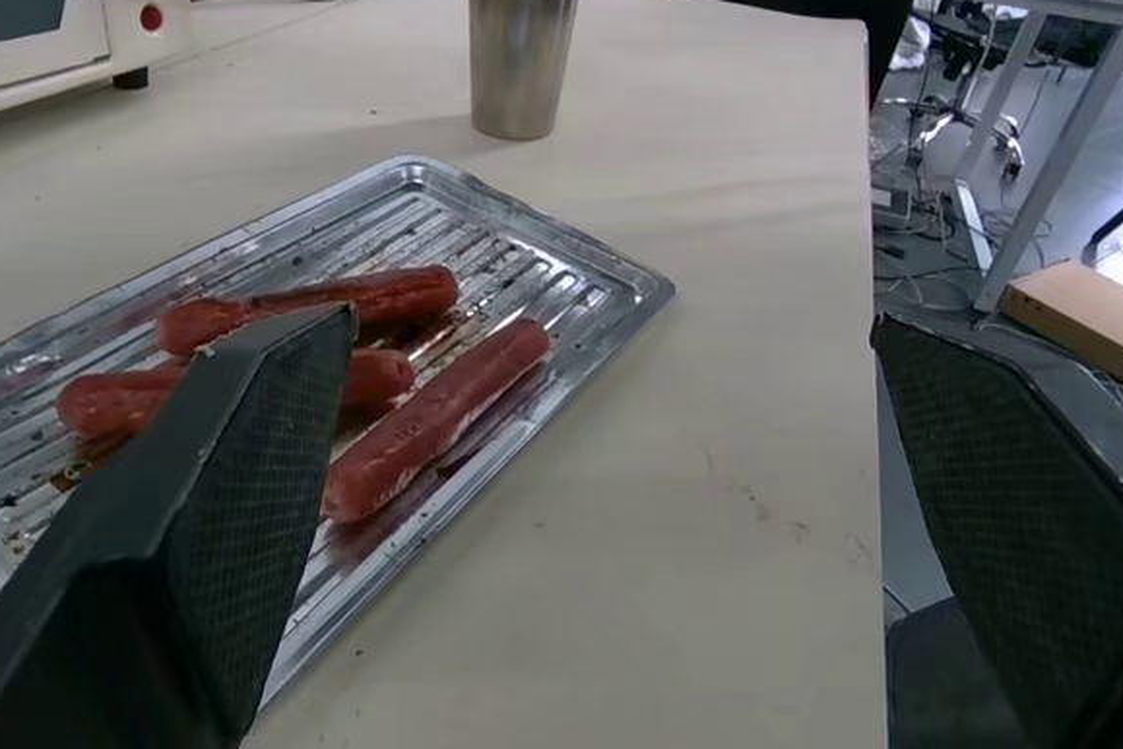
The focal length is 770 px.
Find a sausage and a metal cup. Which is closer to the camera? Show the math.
Sausage: pixel (379, 466), depth ≈ 19.2 cm
Metal cup: pixel (520, 10), depth ≈ 39.1 cm
Depths: 19.2 < 39.1
Closer to the camera: sausage
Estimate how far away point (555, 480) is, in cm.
21.3
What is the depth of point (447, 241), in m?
0.309
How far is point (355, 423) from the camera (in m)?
0.222
